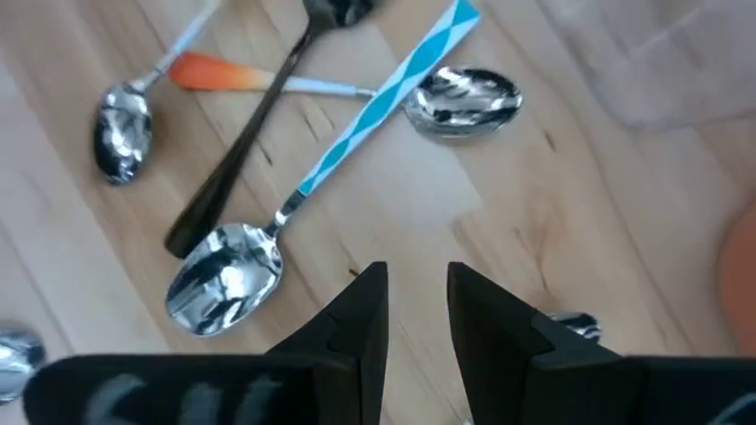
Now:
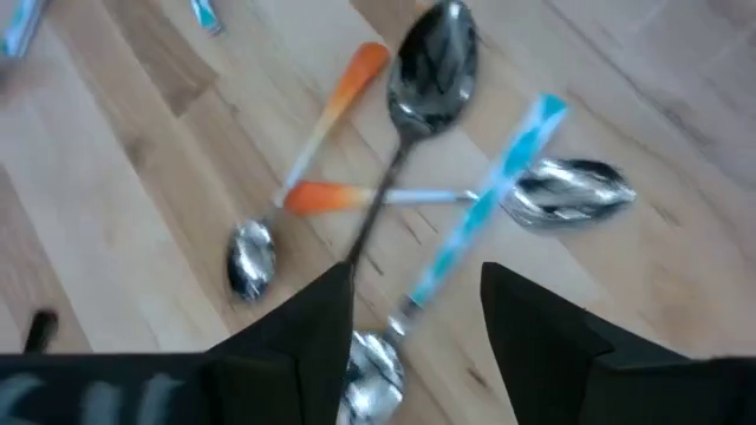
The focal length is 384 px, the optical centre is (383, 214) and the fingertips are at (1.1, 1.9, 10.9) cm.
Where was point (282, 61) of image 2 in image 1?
out of view
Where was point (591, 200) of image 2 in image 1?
[482, 106]
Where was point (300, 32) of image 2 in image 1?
out of view
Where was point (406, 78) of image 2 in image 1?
out of view
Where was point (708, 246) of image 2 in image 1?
[576, 171]
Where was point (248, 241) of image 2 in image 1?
[119, 110]
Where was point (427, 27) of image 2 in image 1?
out of view
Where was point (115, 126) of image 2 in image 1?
out of view
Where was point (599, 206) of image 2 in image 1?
[488, 112]
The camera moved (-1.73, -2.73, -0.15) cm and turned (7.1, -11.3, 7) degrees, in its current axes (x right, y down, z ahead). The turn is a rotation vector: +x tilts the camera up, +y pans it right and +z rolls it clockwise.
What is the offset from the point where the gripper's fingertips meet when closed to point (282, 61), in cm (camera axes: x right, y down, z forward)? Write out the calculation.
Match in image 1: out of view, so can't triangulate
Depth ≈ 23.1 cm
Right of the camera = (x - centre x) * depth / focal length = (282 - 383) * 23.1 / 384 = -6.1 cm
Down from the camera = (y - centre y) * depth / focal length = (61 - 214) * 23.1 / 384 = -9.2 cm
From the fingertips = (right, down, depth) - fingertips = (-6.1, -9.2, 23.1) - (1.1, 1.9, 10.9) = (-7.2, -11.1, 12.2) cm
Between the fingers? no
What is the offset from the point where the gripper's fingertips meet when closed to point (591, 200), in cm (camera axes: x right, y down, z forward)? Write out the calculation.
Match in image 1: (482, 106)
Lens distortion: small
With the camera's turn undone = (482, 106) rotated by (-7.1, 11.3, -7) degrees = (552, 134)
Disparity in y = 134 - 200 = -66 px
Pixels from centre = 134 - 214 = -80 px
Depth = (focal length * move down - pixels from centre * move ahead) / disparity = (384 * (-2.73) - (-80) * (-0.15)) / (-66) = (-1048.32 - 12) / (-66) = -1060.32 / (-66) = 16.1 cm
Right of the camera = (x - centre x) * depth / focal length = (591 - 383) * 16.1 / 384 = 8.7 cm
Down from the camera = (y - centre y) * depth / focal length = (200 - 214) * 16.1 / 384 = -0.6 cm
From the fingertips = (right, down, depth) - fingertips = (8.7, -0.6, 16.1) - (1.1, 1.9, 10.9) = (7.6, -2.5, 5.2) cm
Between the fingers? no
